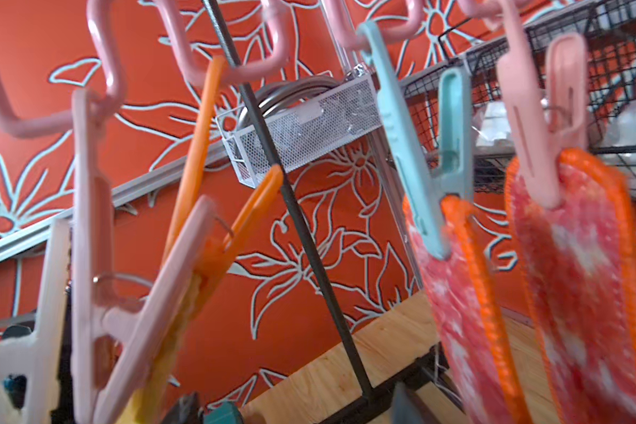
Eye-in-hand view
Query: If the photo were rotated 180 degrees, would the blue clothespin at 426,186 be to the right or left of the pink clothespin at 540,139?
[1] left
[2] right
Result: 2
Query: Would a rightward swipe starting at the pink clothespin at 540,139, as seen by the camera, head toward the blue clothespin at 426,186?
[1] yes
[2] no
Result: 2
